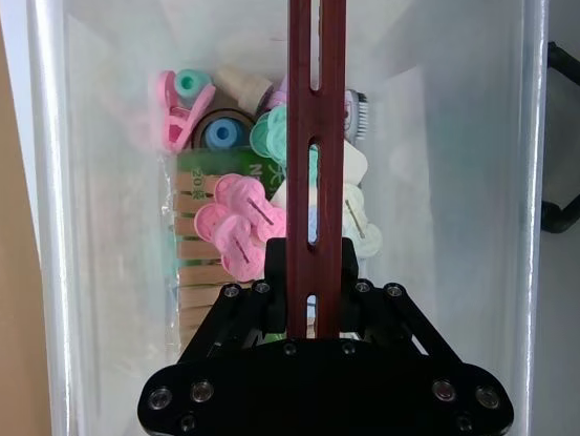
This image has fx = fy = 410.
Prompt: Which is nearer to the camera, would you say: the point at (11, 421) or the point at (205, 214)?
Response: The point at (205, 214)

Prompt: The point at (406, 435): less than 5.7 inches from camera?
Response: Yes

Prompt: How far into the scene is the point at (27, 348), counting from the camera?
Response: Around 13 inches

